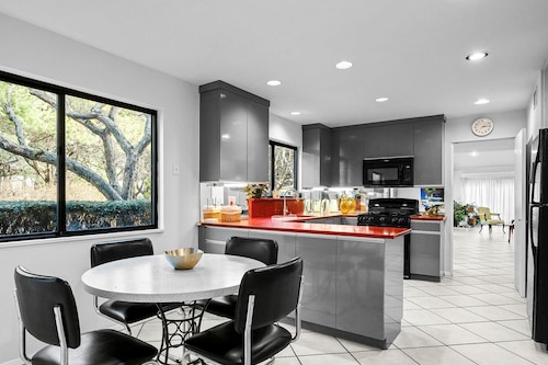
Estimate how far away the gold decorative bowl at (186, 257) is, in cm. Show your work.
Opposite edges: (165, 257), (203, 252)
Physical span ≈ 21.7 cm
Span in the image = √((203 - 165)² + (257 - 252)²) = 38 px
Focal length ≈ 350 px
Distance from the camera = focal length × physical span / span in the image = 350 × 21.7 / 38 = 199.9 cm
